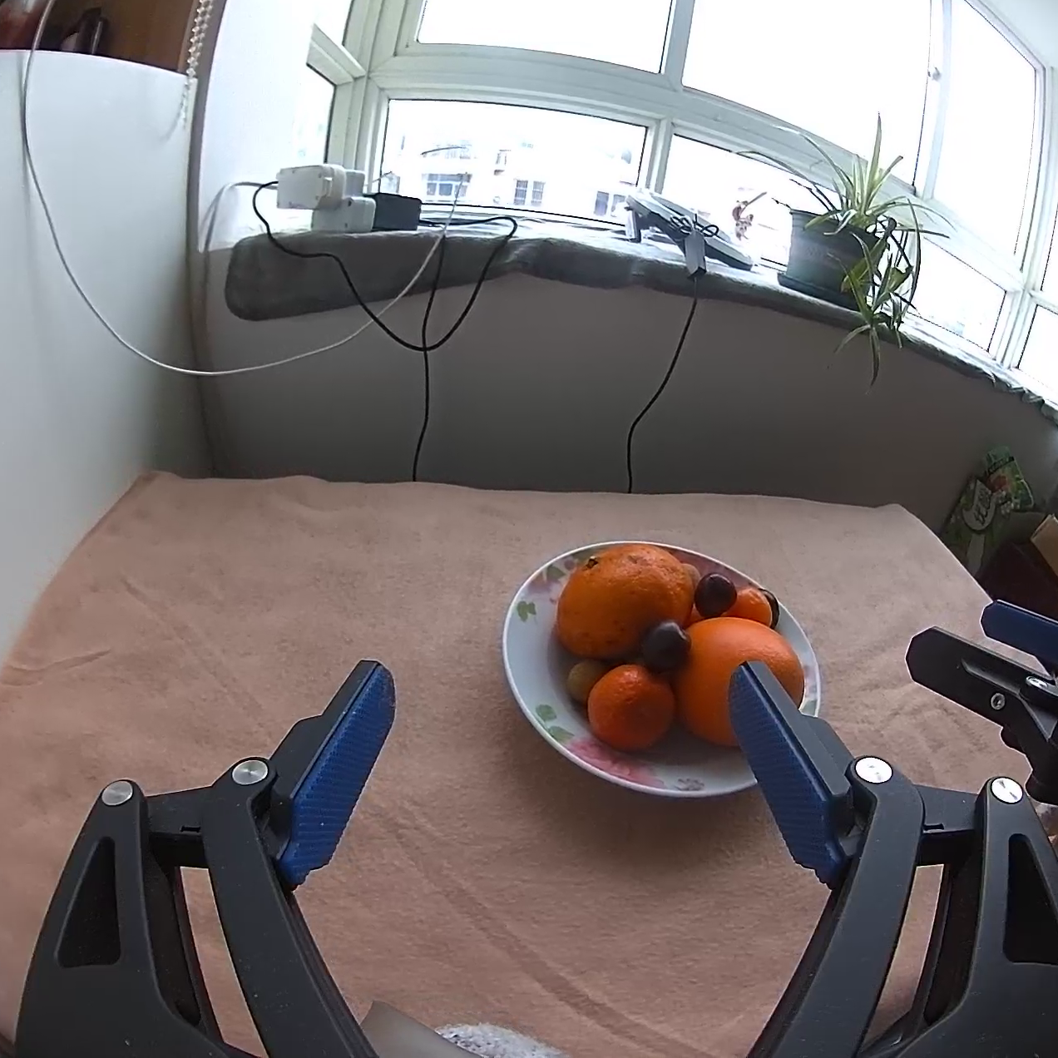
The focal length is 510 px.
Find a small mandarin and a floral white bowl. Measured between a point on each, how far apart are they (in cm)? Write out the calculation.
Small mandarin: pixel (630, 706), depth ~ 21.7 cm
Floral white bowl: pixel (538, 717), depth ~ 22.2 cm
Offset across the image ~ 4.1 cm
Depth offset = 22.2 - 21.7 = 0.5 cm
Straight-line distance = sqrt(offset across the image**2 + depth offset**2) = sqrt(4.1**2 + 0.5**2) = 4.1 cm
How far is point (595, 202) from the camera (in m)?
1.103
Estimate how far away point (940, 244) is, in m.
1.144
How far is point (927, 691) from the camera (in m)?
0.288
